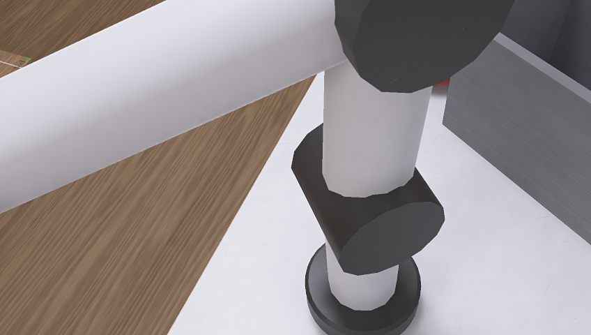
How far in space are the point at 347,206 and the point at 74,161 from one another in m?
0.193

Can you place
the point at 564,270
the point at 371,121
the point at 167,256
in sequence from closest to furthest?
the point at 371,121
the point at 564,270
the point at 167,256

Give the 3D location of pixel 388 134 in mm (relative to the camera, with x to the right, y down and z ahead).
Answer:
(59, -21, 363)

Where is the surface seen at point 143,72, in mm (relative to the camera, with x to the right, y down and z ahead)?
(-77, -48, 291)

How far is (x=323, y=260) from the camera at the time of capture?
1.986 ft

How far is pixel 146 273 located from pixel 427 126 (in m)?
1.055

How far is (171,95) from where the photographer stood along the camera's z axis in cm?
29.6

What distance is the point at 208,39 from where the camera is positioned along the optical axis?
28.7 cm

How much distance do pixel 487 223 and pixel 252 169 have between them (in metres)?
1.153

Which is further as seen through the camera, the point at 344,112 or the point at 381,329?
the point at 381,329

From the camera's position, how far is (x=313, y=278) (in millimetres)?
593

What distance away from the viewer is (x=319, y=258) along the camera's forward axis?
1.992 ft

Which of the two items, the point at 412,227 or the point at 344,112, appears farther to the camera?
the point at 412,227

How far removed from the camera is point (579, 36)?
2.403ft

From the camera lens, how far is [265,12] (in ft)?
0.930

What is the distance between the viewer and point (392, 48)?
0.284 m

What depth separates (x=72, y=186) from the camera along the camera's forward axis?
177.0 cm

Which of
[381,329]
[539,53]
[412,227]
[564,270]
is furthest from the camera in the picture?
[539,53]

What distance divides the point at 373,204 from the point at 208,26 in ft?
0.604

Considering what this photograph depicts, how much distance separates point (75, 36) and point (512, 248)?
2016mm

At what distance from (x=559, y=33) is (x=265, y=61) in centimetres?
60.1

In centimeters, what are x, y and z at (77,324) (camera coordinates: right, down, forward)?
(-56.4, 40.7, 148.8)

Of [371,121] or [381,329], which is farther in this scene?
[381,329]
